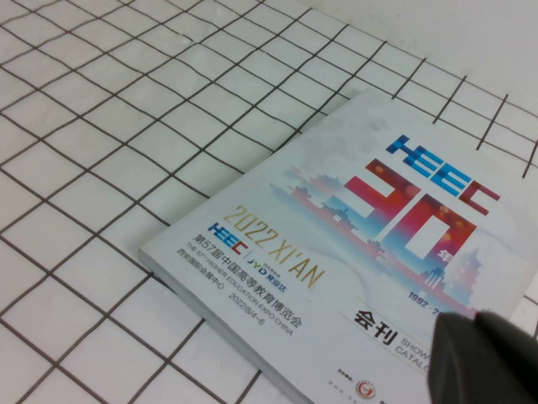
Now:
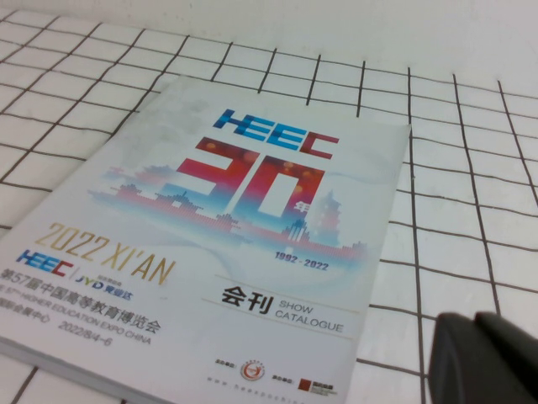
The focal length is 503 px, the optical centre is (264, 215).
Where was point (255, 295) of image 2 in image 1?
[383, 325]
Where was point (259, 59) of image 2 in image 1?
[446, 83]
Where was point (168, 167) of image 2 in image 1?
[338, 180]
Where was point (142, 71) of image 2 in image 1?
[335, 70]
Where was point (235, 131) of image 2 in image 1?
[404, 160]
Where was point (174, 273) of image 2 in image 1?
[321, 281]
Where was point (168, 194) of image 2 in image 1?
[332, 207]
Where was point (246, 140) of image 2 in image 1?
[412, 172]
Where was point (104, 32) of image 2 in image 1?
[311, 19]
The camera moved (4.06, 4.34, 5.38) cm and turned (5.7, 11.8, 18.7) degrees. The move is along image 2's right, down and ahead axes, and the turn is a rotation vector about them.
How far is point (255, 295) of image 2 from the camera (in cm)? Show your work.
Match in image 1: (383, 325)
Lens distortion: small
Without the rotation = (383, 325) rotated by (-5.7, -11.8, -18.7) degrees = (317, 346)
Disparity in x = 317 - 255 = 62 px
Pixels from centre = 317 - 264 = 53 px
Depth = (focal length * move right - pixels from centre * move ahead) / disparity = (503 * 4.06 - 53 * 5.38) / 62 = (2042.18 - 285.14) / 62 = 1757.04 / 62 = 28.3 cm
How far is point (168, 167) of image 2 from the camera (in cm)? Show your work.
Match in image 1: (338, 180)
Lens distortion: small
Without the rotation = (338, 180) rotated by (-5.7, -11.8, -18.7) degrees = (229, 225)
Disparity in x = 229 - 168 = 61 px
Pixels from centre = 229 - 264 = -35 px
Depth = (focal length * move right - pixels from centre * move ahead) / disparity = (503 * 4.06 - (-35) * 5.38) / 61 = (2042.18 - (-188.3)) / 61 = 2230.48 / 61 = 36.6 cm
